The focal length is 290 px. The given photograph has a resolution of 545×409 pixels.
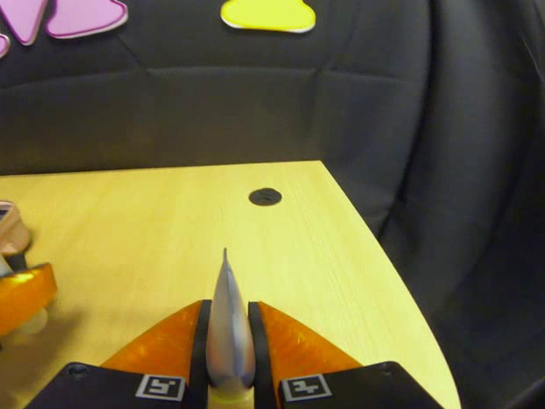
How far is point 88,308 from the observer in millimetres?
239

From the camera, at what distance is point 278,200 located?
45.2 centimetres

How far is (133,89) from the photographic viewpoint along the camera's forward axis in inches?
15.99

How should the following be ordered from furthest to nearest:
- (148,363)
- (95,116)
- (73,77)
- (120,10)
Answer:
(95,116) > (73,77) > (120,10) > (148,363)

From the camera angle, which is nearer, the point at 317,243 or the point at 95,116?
the point at 317,243

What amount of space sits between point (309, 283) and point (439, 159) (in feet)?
1.503

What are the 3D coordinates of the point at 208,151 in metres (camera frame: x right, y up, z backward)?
(-0.124, 0.117, -0.531)

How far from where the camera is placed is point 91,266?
0.975ft

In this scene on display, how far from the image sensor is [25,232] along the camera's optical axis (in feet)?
0.980

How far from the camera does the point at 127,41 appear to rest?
0.341 meters

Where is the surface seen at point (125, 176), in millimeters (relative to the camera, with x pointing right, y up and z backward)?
(-297, 60, -512)

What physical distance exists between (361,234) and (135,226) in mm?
323

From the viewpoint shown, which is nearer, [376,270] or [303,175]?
[376,270]

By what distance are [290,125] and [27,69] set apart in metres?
0.529

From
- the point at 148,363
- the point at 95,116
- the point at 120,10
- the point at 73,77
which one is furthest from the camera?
the point at 95,116

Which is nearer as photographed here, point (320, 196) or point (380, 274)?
point (380, 274)

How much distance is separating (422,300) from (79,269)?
2.532 ft

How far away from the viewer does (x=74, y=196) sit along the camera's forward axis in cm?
44.0

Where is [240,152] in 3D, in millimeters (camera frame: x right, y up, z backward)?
(-63, 117, -546)

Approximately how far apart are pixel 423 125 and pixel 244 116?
405mm

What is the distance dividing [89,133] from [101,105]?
0.250 feet

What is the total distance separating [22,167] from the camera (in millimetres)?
455

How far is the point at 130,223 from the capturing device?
15.14 inches
